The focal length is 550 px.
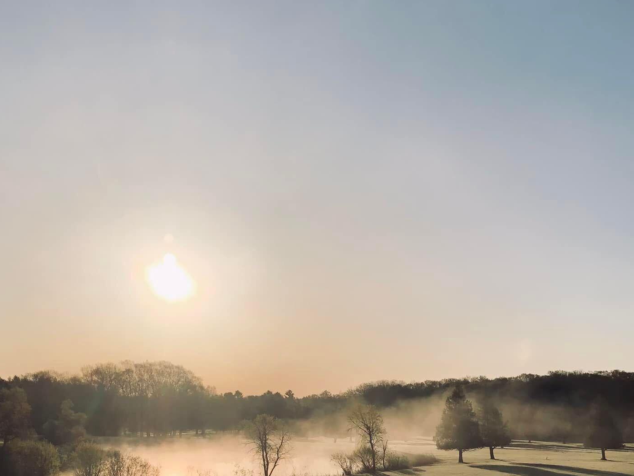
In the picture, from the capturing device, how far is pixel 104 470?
6400cm

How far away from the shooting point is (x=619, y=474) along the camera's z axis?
159 feet

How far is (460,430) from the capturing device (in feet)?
240

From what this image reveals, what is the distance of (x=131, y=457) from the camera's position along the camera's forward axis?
7173 centimetres

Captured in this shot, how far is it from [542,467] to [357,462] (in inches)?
925

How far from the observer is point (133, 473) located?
215ft

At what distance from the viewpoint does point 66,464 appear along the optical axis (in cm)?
6792

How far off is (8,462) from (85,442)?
437 inches

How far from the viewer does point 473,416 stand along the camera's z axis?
74.3 metres

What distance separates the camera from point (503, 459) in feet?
240

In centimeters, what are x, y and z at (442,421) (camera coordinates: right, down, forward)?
(1811, 2669, 7586)

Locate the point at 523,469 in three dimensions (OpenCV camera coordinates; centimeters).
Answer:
(2289, 2576, 5719)

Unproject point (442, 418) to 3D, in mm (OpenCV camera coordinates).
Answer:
(18261, 26359, 76251)

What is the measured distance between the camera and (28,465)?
6191 cm
